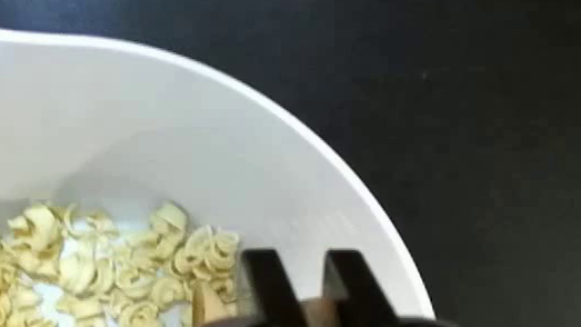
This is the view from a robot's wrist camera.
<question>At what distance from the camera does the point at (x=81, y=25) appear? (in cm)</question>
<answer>45.3 centimetres</answer>
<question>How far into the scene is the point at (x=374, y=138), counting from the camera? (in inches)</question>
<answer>18.9 inches</answer>
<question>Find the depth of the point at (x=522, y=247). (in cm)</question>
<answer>49.5 centimetres</answer>
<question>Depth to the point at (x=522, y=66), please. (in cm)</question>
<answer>49.8 centimetres</answer>
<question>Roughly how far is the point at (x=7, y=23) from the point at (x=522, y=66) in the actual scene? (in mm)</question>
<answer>293 millimetres</answer>
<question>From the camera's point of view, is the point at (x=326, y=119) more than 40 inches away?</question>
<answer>nope</answer>
